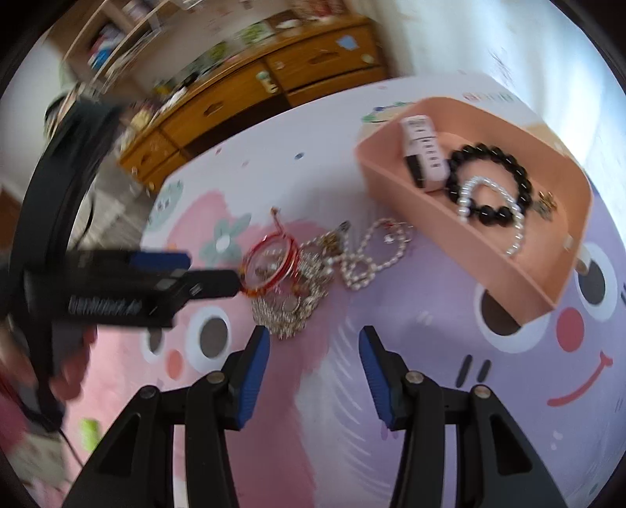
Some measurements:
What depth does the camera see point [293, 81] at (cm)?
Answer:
58.9 centimeters
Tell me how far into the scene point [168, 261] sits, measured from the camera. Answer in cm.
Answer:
18.4 centimeters
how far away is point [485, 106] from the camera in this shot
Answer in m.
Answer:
0.191 meters
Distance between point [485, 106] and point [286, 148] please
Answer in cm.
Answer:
27.6 centimeters
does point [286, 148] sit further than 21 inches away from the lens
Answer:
no
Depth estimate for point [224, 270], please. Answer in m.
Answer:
0.142 meters
